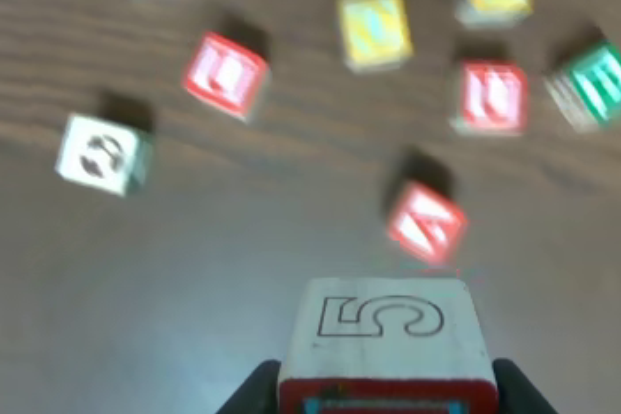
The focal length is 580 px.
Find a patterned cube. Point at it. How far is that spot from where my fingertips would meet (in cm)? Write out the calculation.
Where the fingertips would meet: pixel (370, 394), depth ~ 9.5 cm
Patterned cube: pixel (107, 147), depth ~ 27.4 cm
Ahead = object depth - fingertip depth = 27.4 - 9.5 = 17.9 cm
Right of the fingertips ~ -12.8 cm
Down from the fingertips ~ -5.5 cm
Total distance = sqrt(ahead**2 + right**2 + down**2) = sqrt(17.9**2 + (-12.8)**2 + (-5.5)**2) = 22.7 cm
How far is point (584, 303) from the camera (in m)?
0.329
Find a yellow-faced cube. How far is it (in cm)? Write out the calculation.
Pixel: (374, 15)
Edge pixels: (342, 35), (406, 23)
Apparent span = sqrt((406 - 342)**2 + (35 - 23)**2) = 65 px
Real span ~ 3.2 cm
Depth = focal length * real span / apparent span = 580 * 3.2 / 65 = 28.6 cm
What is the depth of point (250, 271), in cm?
31.2
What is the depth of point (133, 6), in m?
0.303
